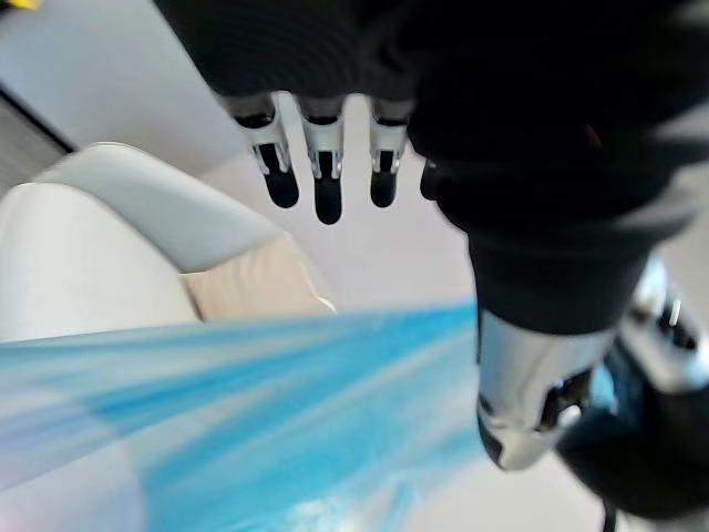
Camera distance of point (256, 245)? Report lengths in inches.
about 39.2 in
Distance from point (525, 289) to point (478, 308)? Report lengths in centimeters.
about 1.8 cm
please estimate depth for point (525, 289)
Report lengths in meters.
about 0.066 m
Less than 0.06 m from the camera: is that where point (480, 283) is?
no
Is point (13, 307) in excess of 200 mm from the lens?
yes
